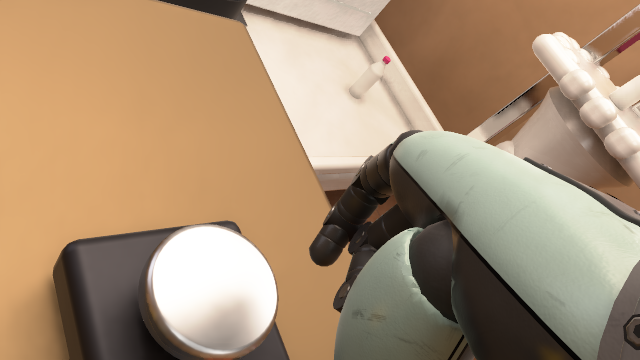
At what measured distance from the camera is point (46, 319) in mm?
212

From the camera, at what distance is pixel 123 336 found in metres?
0.196

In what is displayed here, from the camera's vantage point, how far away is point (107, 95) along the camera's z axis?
308mm

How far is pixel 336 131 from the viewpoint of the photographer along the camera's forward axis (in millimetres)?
1656

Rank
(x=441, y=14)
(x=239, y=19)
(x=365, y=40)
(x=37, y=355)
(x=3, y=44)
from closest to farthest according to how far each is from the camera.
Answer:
(x=37, y=355)
(x=3, y=44)
(x=239, y=19)
(x=365, y=40)
(x=441, y=14)

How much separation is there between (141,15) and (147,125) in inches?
4.84

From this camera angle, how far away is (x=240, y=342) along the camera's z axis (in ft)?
0.625

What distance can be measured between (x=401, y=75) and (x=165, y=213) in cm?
192.4

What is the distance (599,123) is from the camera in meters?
1.173

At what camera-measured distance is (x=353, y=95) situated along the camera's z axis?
1875 millimetres

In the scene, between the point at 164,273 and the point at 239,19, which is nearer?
the point at 164,273

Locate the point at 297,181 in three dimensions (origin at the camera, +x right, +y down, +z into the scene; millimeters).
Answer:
(-20, 1, 378)

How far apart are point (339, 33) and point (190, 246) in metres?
2.104

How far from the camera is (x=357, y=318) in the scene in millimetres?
94

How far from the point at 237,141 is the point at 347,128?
1377 millimetres

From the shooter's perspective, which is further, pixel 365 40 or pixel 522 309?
pixel 365 40

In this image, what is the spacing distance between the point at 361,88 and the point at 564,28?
104.5cm

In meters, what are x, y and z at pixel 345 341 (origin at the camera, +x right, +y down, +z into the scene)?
(0.006, 0.036, 0.098)

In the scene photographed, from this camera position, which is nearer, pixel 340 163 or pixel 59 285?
pixel 59 285

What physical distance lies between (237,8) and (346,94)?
73.7 cm

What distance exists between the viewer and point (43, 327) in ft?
0.689

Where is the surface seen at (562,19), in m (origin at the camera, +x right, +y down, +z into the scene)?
(1.142, -0.756, 2.049)

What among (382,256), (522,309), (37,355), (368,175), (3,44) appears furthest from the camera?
(3,44)
